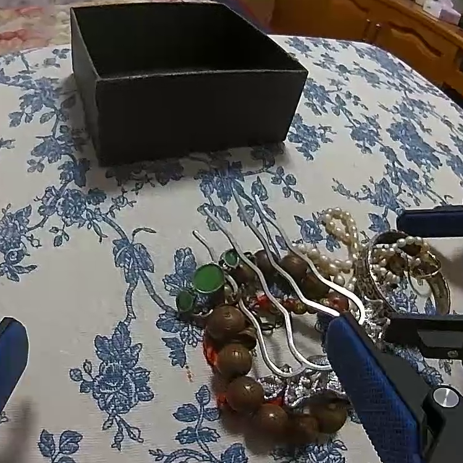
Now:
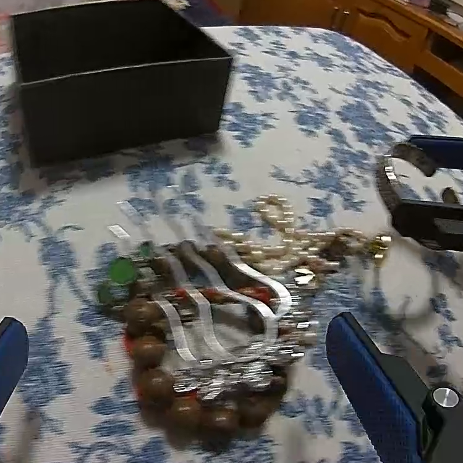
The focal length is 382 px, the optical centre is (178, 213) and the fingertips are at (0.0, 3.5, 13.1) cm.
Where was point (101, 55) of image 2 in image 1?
[165, 56]
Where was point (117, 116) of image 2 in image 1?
[192, 120]
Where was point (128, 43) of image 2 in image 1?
[190, 46]
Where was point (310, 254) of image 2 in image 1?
[375, 269]
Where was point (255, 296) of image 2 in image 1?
[333, 307]
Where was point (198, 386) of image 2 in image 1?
[281, 393]
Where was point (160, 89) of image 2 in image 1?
[237, 97]
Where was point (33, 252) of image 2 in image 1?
[107, 253]
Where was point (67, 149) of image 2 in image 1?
[135, 149]
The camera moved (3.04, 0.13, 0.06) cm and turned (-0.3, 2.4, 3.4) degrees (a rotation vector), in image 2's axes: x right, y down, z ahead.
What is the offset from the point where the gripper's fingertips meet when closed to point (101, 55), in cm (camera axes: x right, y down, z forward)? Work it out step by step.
Same point in image 1: (165, 56)
Lens distortion: too large to triangulate
Depth by eye ~ 29.4 cm
Right of the camera ~ -6.4 cm
Down from the camera ~ -13.1 cm
Offset = (right, down, depth) - fingertips = (-6.4, -13.1, 29.4) - (0.0, 3.5, 13.1) = (-6.4, -16.6, 16.3) cm
Is that point where the fingertips would close? no
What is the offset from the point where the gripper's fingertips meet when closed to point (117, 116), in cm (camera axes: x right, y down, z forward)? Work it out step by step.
Same point in image 1: (192, 120)
Lens distortion: small
With the camera's turn undone = (192, 120) rotated by (0.3, -2.4, -3.4) degrees = (170, 118)
Shift in x = 170 - 117 = 53 px
Pixels from centre = 170 - 178 = -8 px
Depth = (focal length * move right - pixels from centre * move ahead) / shift = (382 * 3.04 - (-8) * 0.06) / 53 = (1161.28 - (-0.48)) / 53 = 1161.76 / 53 = 21.9 cm
Right of the camera ~ -3.6 cm
Down from the camera ~ -5.7 cm
Offset = (right, down, depth) - fingertips = (-3.6, -5.7, 21.9) - (0.0, 3.5, 13.1) = (-3.6, -9.2, 8.8) cm
Is that point where the fingertips would close? no
